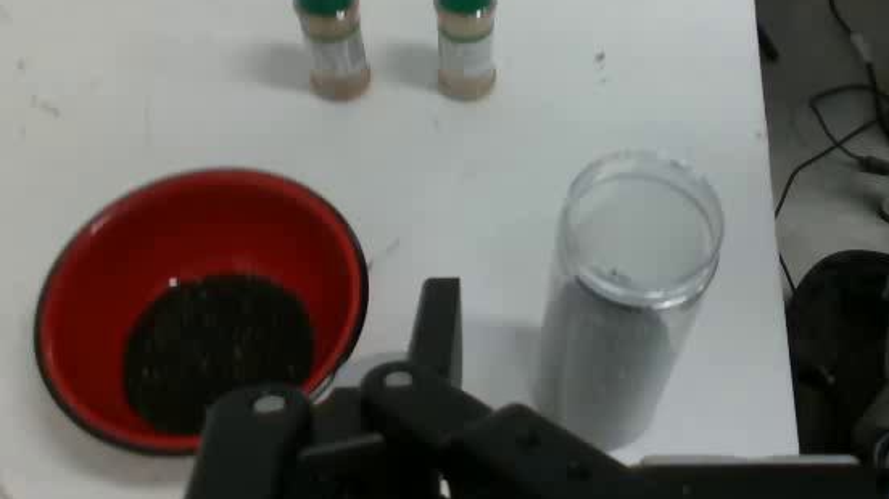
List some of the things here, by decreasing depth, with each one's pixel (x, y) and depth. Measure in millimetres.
1. red bowl: [192, 226], 524 mm
2. clear plastic jar: [640, 235], 370 mm

